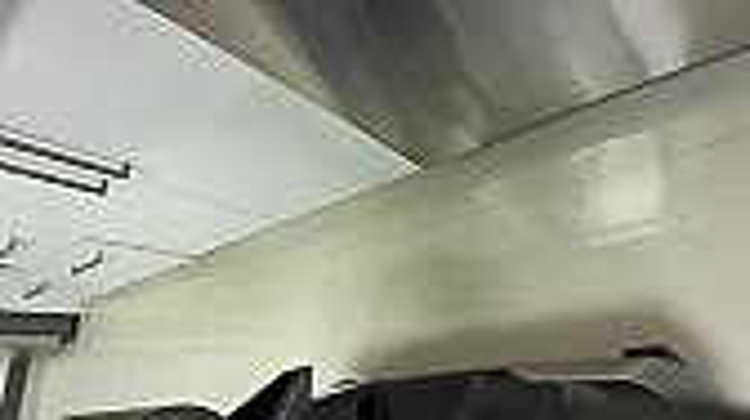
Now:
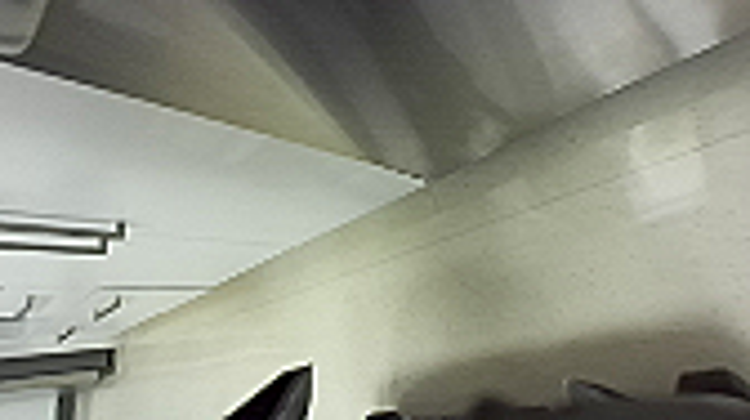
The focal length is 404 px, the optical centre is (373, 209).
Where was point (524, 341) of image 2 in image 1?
[491, 322]
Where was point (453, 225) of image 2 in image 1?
[437, 213]
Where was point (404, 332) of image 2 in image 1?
[379, 310]
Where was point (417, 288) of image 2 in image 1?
[397, 269]
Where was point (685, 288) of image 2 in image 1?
[637, 280]
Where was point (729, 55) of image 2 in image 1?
[694, 83]
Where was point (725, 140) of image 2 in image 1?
[683, 154]
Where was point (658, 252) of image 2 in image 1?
[618, 247]
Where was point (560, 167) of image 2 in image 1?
[540, 167]
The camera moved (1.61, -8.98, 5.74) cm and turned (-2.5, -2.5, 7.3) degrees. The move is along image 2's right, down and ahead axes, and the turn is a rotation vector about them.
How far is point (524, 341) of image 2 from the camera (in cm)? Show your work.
Match in image 1: (491, 322)
Lens distortion: small
Corrected for the turn = (491, 322) rotated by (2.5, 2.5, -7.3) degrees = (521, 288)
Disparity in y = 288 − 341 = -53 px
Pixels from centre = 288 − 209 = 79 px
Depth = (focal length × move down − pixels from centre × move ahead) ÷ disparity = (404 × (-8.98) − 79 × 5.74) ÷ (-53) = (-3627.92 − 453.46) ÷ (-53) = -4081.38 ÷ (-53) = 77.0 cm
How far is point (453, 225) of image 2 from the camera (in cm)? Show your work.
Match in image 1: (437, 213)
Lens distortion: small
Corrected for the turn = (437, 213) rotated by (2.5, 2.5, -7.3) degrees = (454, 186)
Disparity in y = 186 − 225 = -39 px
Pixels from centre = 186 − 209 = -23 px
Depth = (focal length × move down − pixels from centre × move ahead) ÷ disparity = (404 × (-8.98) − (-23) × 5.74) ÷ (-39) = (-3627.92 − (-132.02)) ÷ (-39) = -3495.9 ÷ (-39) = 89.6 cm
